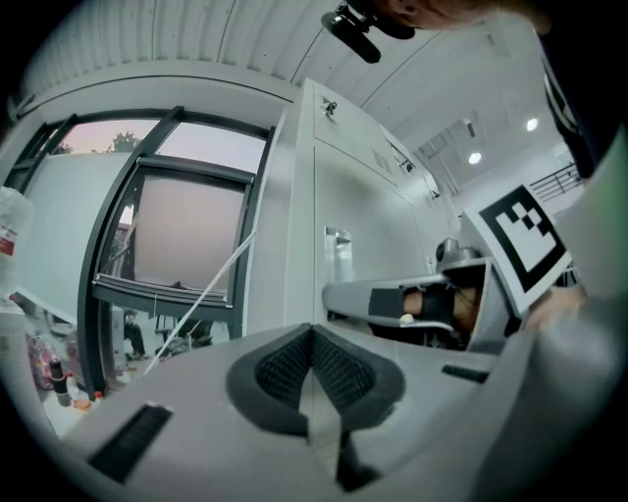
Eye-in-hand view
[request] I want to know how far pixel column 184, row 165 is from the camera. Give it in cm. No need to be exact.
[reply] 68 centimeters
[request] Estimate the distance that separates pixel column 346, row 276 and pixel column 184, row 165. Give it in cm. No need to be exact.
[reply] 115 centimeters
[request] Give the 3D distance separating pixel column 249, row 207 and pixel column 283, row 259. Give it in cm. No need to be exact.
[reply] 82 centimeters
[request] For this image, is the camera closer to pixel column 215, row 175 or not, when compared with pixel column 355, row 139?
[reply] no
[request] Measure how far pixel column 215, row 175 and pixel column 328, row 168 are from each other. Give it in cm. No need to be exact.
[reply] 94 centimeters
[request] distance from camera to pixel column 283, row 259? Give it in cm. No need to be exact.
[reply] 15 centimeters
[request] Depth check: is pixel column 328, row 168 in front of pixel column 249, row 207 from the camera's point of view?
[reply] yes
